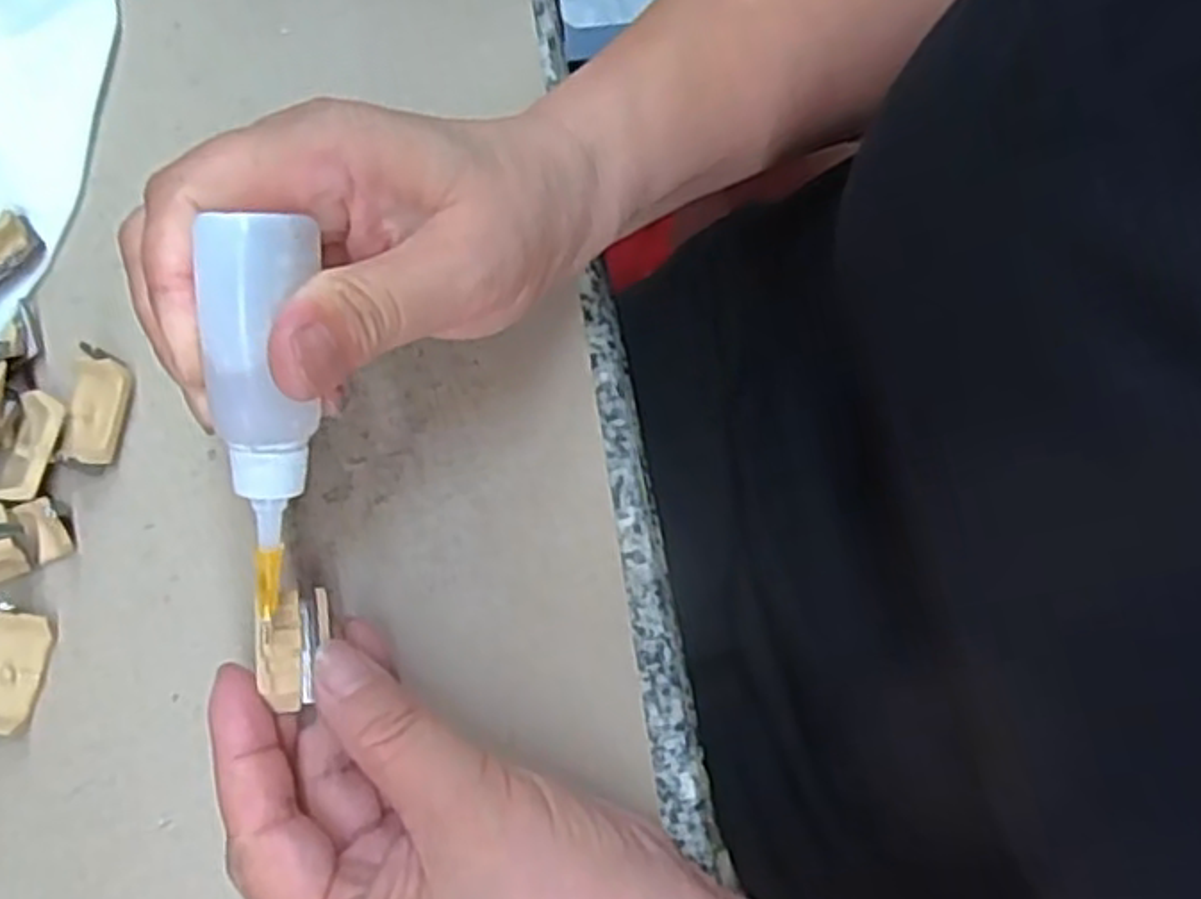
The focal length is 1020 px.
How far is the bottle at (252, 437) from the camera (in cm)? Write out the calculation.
Endpoints: (260, 213), (260, 623)
True size ≈ 9.1 cm
Size in pixels = 623 - 213 = 410 px
Depth = focal length * true size / size in pixels = 1020 * 9.1 / 410 = 22.6 cm
